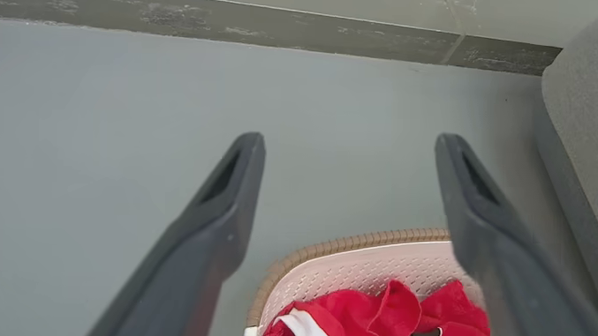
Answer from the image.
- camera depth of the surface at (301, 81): 60 centimeters
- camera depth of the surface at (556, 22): 71 centimeters
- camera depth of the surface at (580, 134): 48 centimeters
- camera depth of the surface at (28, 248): 44 centimeters
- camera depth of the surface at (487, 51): 66 centimeters
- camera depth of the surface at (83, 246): 45 centimeters
